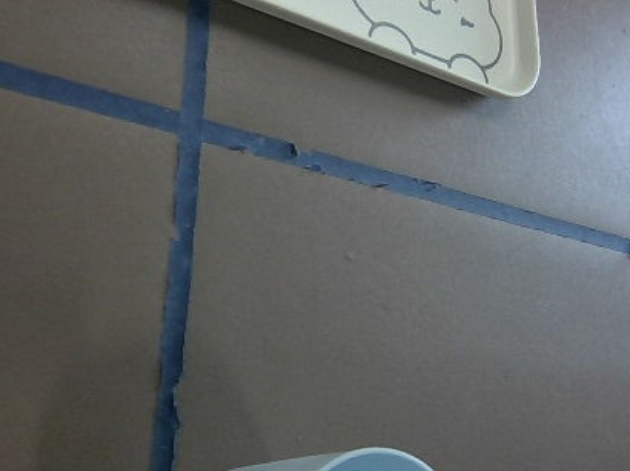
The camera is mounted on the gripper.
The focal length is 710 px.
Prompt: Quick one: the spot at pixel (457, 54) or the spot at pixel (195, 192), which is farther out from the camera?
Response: The spot at pixel (457, 54).

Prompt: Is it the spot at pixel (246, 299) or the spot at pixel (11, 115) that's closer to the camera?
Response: The spot at pixel (11, 115).

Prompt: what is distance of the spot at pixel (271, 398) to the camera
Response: 28.3 cm.

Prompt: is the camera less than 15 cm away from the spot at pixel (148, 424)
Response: No.

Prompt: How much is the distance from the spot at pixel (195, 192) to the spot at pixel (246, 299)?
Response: 4.7 cm.

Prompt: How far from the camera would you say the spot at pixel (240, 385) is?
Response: 27.6 cm.

